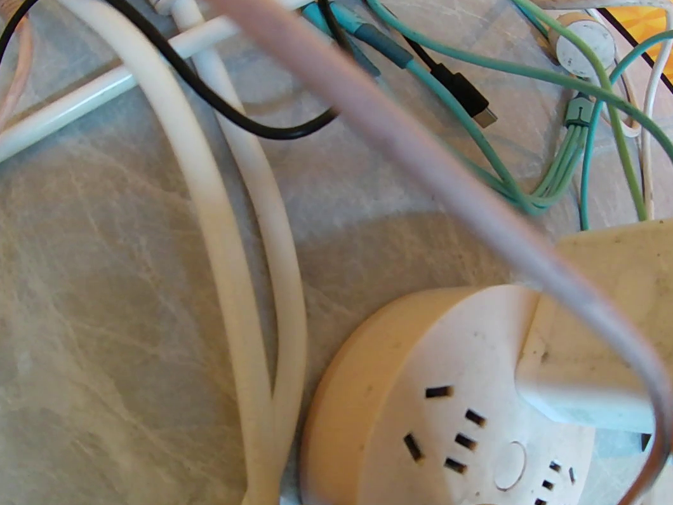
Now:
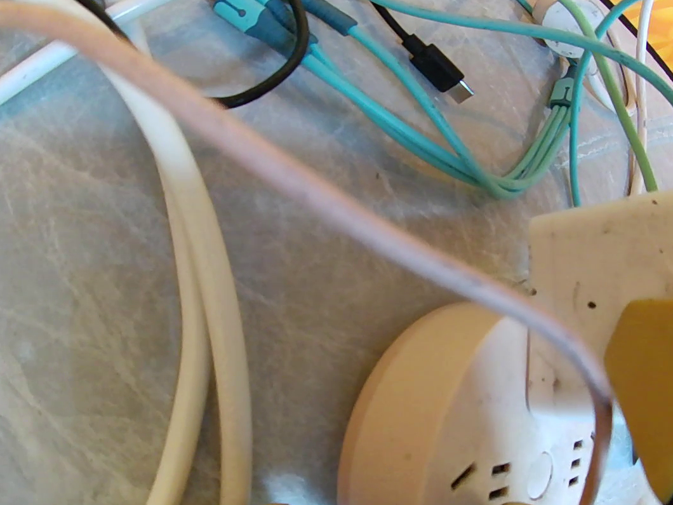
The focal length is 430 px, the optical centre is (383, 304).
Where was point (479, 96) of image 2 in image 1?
[507, 120]
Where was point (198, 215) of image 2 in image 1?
[293, 236]
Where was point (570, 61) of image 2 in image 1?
[580, 80]
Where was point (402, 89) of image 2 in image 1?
[446, 117]
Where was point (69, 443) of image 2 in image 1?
[166, 454]
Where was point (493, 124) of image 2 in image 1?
[520, 145]
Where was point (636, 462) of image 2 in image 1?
[645, 449]
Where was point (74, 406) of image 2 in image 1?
[172, 418]
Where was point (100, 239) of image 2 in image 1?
[195, 258]
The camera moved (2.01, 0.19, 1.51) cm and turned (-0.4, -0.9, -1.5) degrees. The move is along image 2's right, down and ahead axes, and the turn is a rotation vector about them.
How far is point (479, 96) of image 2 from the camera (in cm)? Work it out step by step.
Match in image 1: (507, 120)
Lens distortion: too large to triangulate
Depth by eye ≈ 14.3 cm
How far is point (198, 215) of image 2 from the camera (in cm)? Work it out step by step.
Match in image 1: (293, 236)
Lens distortion: too large to triangulate
Depth by eye ≈ 8.3 cm
